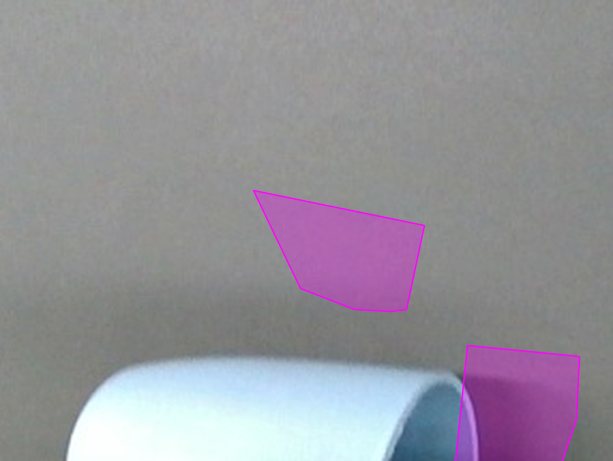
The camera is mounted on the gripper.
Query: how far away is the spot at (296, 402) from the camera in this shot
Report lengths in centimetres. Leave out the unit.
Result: 21.5
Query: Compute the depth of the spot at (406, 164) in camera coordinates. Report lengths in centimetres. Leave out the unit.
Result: 25.0
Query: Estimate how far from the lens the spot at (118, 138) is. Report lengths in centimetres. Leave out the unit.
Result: 29.7
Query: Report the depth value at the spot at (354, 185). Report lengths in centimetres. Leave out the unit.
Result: 25.8
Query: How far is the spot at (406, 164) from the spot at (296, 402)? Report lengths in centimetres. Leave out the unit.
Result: 8.0
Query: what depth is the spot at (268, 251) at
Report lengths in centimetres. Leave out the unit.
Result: 27.5
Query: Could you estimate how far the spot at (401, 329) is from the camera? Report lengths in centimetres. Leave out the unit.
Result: 25.6
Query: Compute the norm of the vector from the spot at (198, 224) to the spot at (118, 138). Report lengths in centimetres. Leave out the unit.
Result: 4.3
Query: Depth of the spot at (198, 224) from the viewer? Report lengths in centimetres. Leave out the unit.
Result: 28.6
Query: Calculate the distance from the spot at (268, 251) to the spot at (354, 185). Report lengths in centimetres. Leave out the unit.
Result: 3.8
